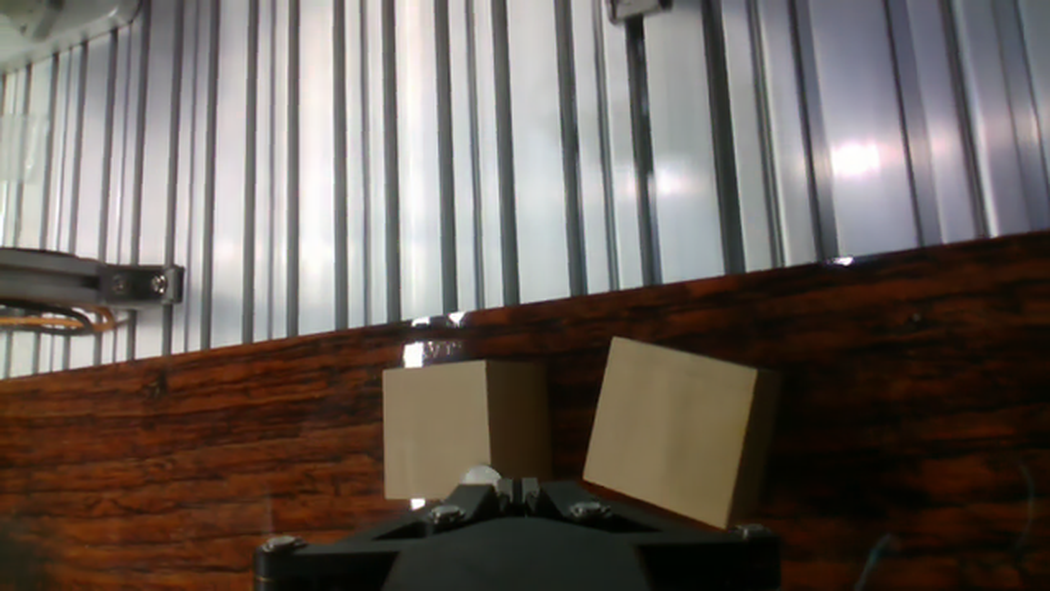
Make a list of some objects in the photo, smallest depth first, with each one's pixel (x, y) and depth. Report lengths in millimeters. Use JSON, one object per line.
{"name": "beige wooden block", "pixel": [688, 434], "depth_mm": 283}
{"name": "beige wooden block", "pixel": [442, 422], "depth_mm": 335}

